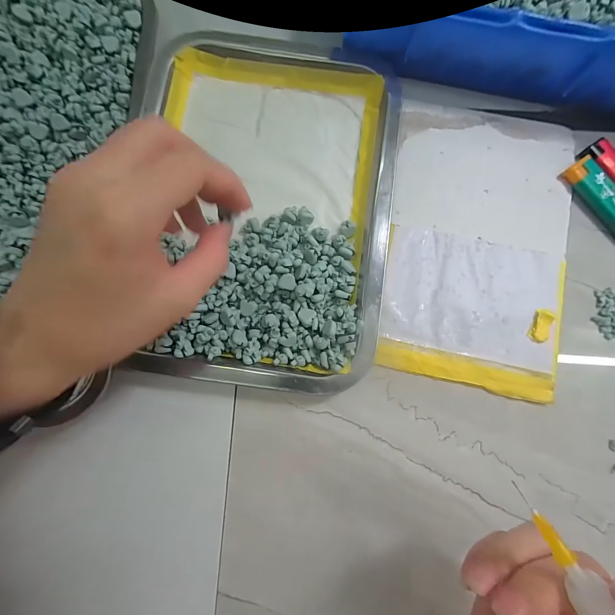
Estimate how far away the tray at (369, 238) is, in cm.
23.7
